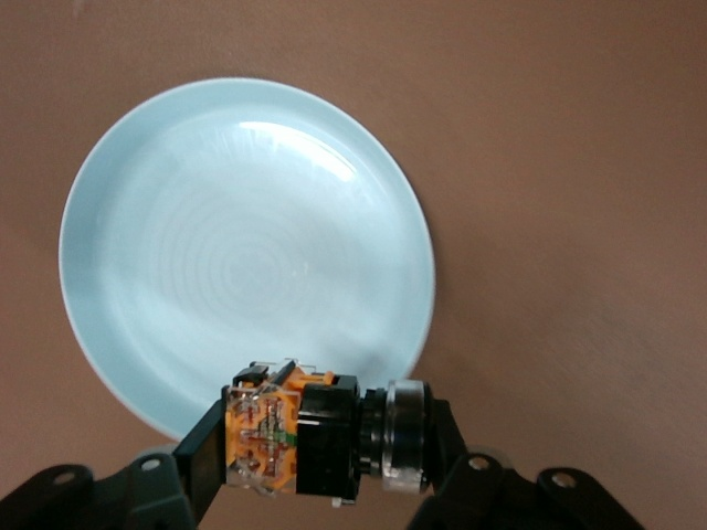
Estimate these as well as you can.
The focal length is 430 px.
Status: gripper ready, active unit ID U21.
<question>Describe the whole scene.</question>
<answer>A round, pale blue plate lies on a plain brown surface, with a bright reflection near its upper edge. In front of it, a black gripper holds a part with a clear and orange section, a black middle and a silver ring.</answer>
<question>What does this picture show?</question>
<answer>It shows a black gripper holding a small switch-like part with an orange section near a pale blue plate on a brown surface.</answer>
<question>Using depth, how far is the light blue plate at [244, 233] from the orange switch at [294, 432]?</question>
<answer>~0.112m</answer>
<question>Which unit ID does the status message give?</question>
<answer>The status message gives unit ID U21.</answer>
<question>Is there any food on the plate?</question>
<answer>No, there is no food on the plate.</answer>
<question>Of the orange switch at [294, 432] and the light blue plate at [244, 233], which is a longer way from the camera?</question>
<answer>The light blue plate</answer>
